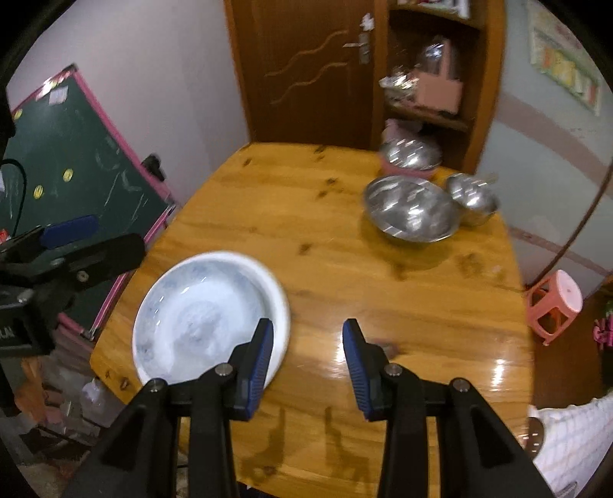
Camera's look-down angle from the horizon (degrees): 50
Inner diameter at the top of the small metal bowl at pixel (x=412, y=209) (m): 0.14
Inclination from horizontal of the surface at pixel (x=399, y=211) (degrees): 27
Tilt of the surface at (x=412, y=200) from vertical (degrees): 47
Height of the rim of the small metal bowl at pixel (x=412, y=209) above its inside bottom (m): 0.04
